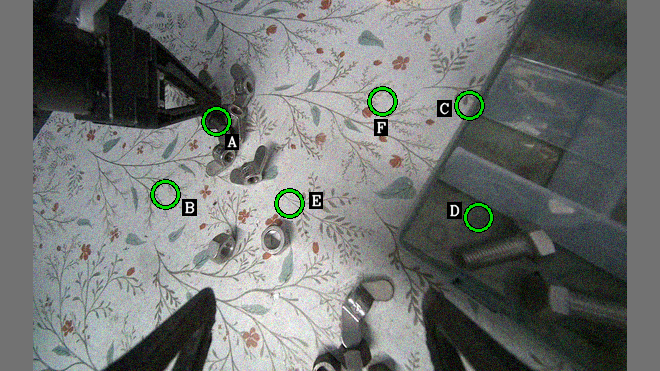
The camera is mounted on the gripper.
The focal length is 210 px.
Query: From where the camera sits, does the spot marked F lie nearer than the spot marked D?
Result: no
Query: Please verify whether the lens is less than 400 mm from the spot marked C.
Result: yes
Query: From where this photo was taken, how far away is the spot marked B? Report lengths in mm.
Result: 250
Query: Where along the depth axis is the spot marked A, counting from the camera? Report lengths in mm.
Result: 236
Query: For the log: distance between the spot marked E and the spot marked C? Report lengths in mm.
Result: 188
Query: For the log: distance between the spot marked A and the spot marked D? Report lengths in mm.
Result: 269
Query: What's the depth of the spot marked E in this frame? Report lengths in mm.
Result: 209
